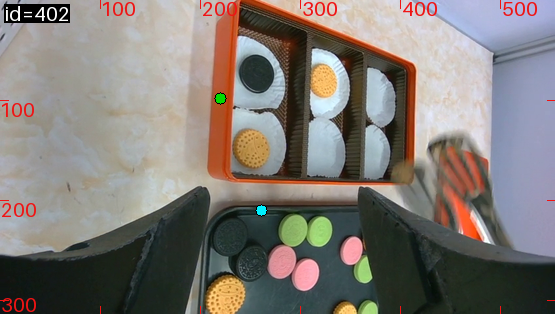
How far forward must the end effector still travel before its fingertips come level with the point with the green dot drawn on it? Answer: 6.6 inches
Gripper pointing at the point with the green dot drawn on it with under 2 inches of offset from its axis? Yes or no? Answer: No
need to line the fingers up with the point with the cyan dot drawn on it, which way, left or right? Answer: Left
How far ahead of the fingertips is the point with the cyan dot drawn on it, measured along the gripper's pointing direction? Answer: 3.9 inches
